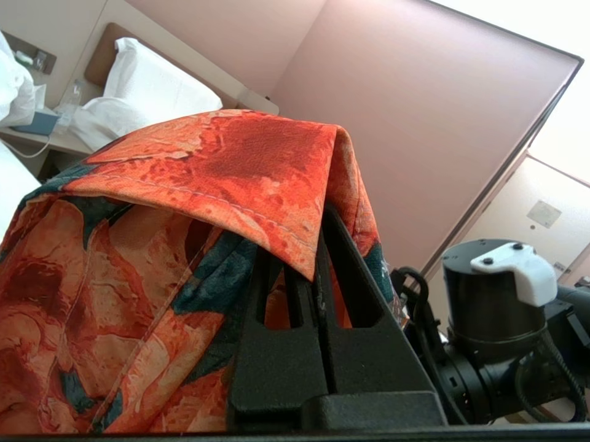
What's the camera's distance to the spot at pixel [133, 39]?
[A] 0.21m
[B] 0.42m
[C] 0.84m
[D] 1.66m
[D] 1.66m
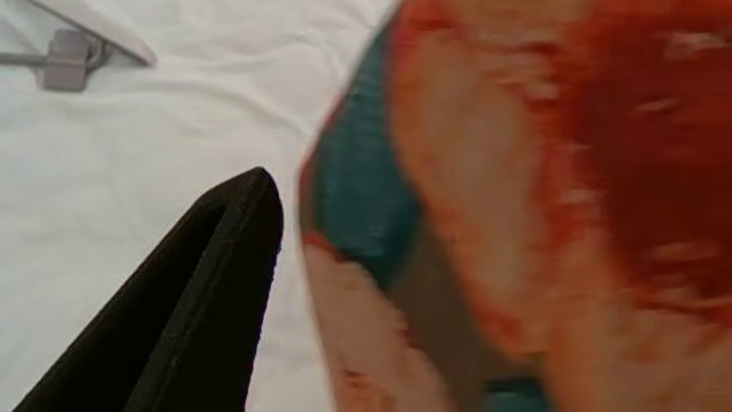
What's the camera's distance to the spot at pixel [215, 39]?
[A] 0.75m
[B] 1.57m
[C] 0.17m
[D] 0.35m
[A] 0.75m
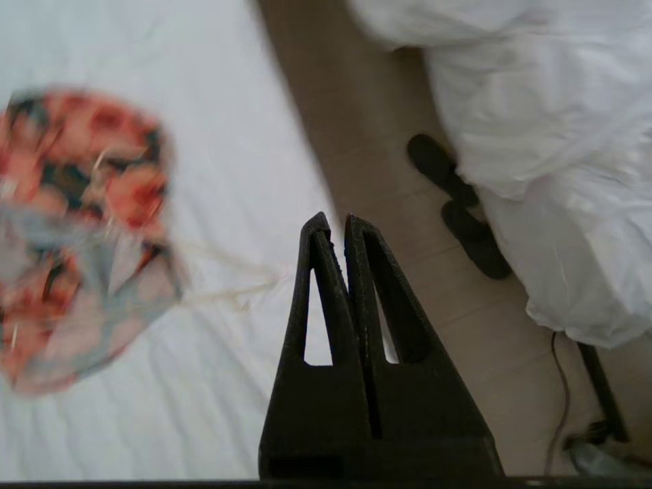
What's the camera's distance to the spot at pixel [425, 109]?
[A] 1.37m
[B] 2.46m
[A] 1.37m
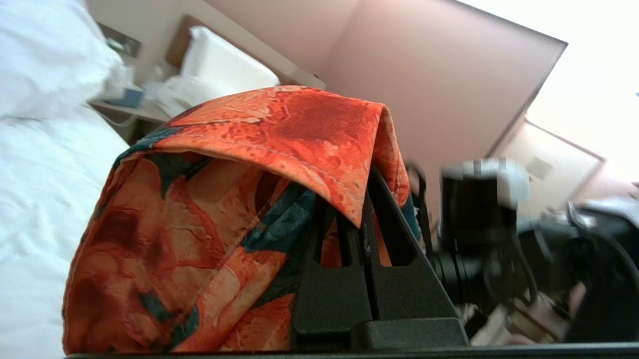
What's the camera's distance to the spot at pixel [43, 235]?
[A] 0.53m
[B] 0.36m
[A] 0.53m
